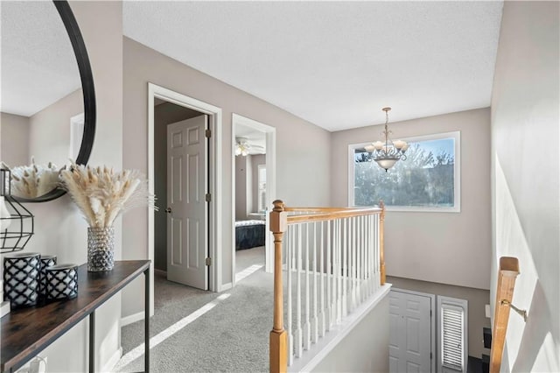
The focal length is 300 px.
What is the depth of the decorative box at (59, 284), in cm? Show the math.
Edge pixels: (61, 264), (60, 300)
True span ≈ 12.8 cm
Span in the image = √((61 − 60)² + (300 − 264)²) = 36 px
Depth = focal length × true span ÷ span in the image = 300 × 12.8 ÷ 36 = 106.7 cm
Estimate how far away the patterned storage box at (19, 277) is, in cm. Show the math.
Edge pixels: (22, 252), (20, 308)
True span ≈ 18.8 cm
Span in the image = √((22 − 20)² + (308 − 252)²) = 56 px
Depth = focal length × true span ÷ span in the image = 300 × 18.8 ÷ 56 = 100.7 cm
